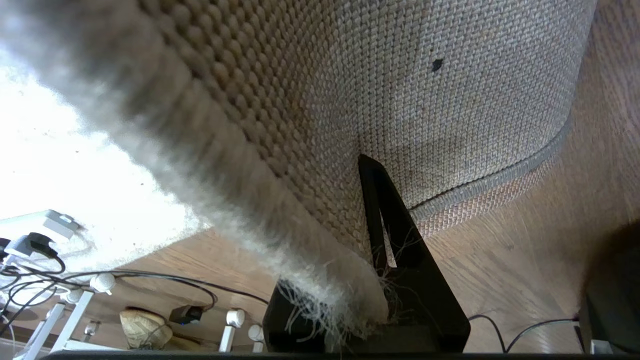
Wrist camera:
Question: Ranking the point at (x=17, y=107) and the point at (x=28, y=277) by distance from the camera, which comes out farther?
Answer: The point at (x=28, y=277)

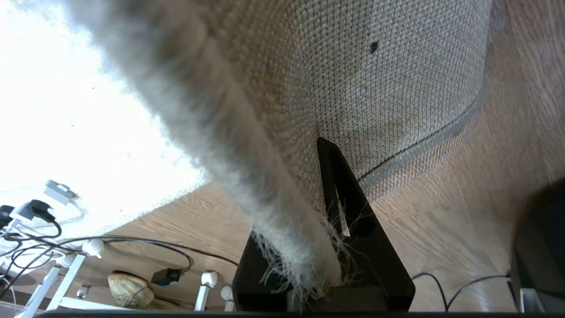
Question: Ranking the point at (x=178, y=244) and the floor near (x=463, y=212) by distance from the camera, which comes out farther?
Answer: The point at (x=178, y=244)

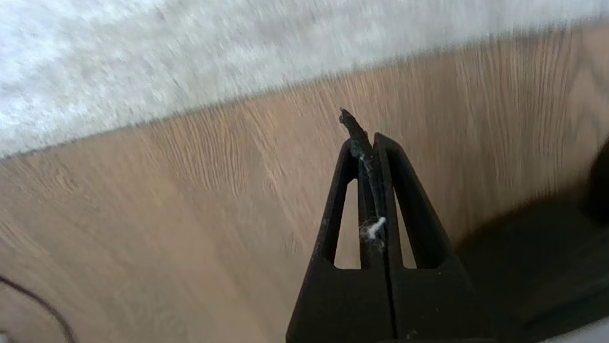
Question: Ranking the point at (x=121, y=308) and the point at (x=299, y=45) by distance from the camera, which comes out farther?
Answer: The point at (x=121, y=308)

